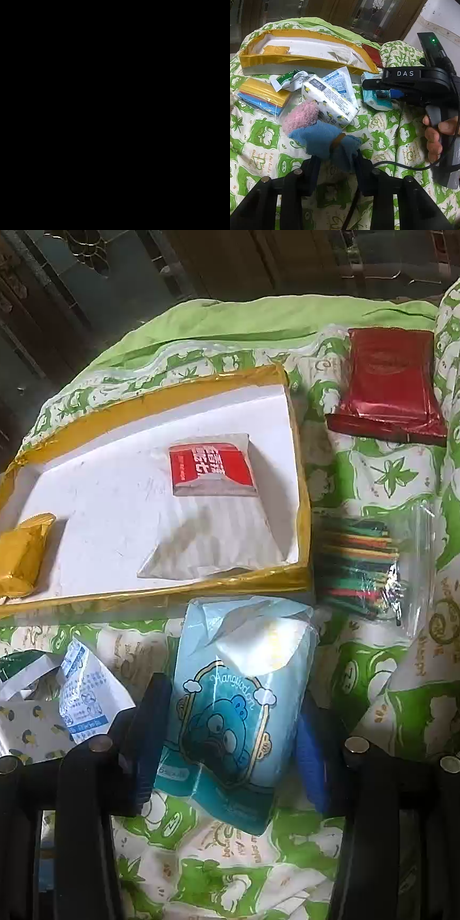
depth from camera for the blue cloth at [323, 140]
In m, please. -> Roughly 0.097 m.
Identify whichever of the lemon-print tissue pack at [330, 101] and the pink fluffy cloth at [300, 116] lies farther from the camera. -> The lemon-print tissue pack is more distant.
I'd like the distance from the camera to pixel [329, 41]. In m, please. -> The camera is 0.309 m from pixel [329, 41].
